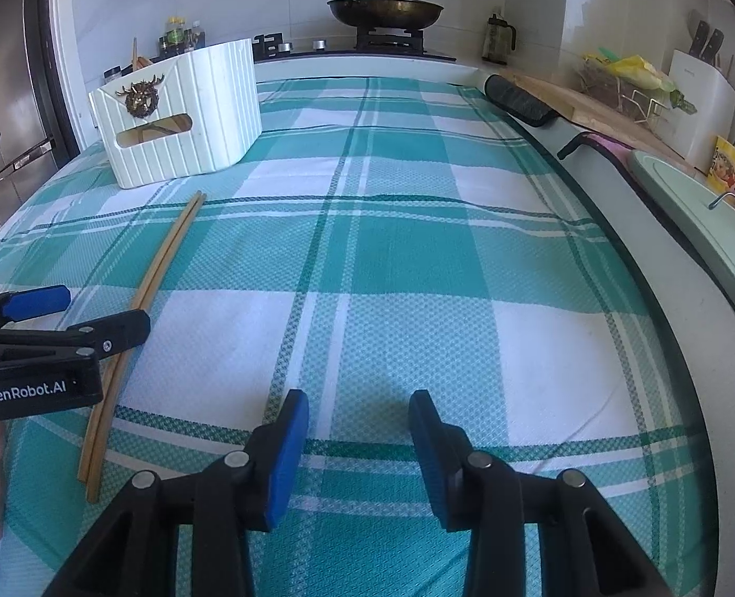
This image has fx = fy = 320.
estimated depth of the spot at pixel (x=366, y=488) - 10.0 cm
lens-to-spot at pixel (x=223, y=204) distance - 22.5 cm
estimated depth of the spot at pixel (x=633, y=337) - 14.0 cm
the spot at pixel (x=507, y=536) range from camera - 4.7 cm
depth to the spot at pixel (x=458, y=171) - 26.1 cm
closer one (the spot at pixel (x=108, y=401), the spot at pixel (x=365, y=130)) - the spot at pixel (x=108, y=401)
